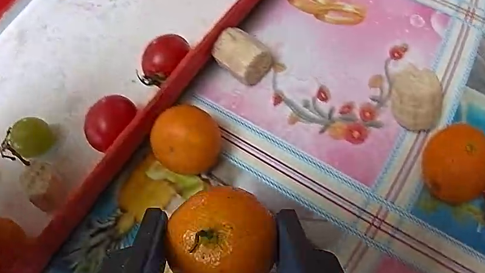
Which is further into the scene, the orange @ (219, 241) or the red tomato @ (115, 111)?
Looking at the orange @ (219, 241) and the red tomato @ (115, 111), the one further back is the red tomato.
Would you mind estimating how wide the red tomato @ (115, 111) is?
The red tomato @ (115, 111) measures 3.1 cm across.
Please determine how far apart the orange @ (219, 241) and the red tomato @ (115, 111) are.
The 3D distance between the orange @ (219, 241) and the red tomato @ (115, 111) comes to 11.6 cm.
